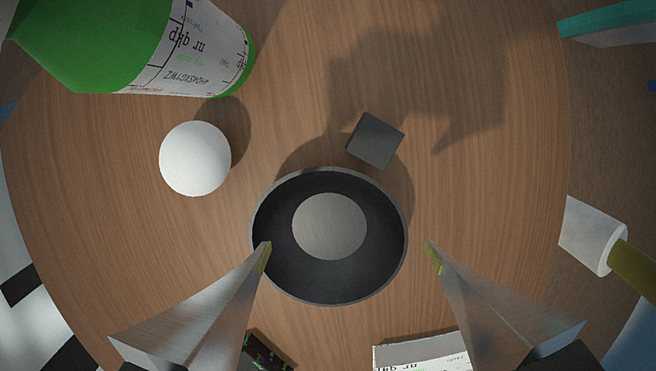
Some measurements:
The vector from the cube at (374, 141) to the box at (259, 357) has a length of 265 mm.
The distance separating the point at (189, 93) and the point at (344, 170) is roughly 113 mm.
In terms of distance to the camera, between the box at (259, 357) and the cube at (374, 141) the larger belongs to the box.
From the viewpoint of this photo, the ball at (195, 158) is 143 mm away.
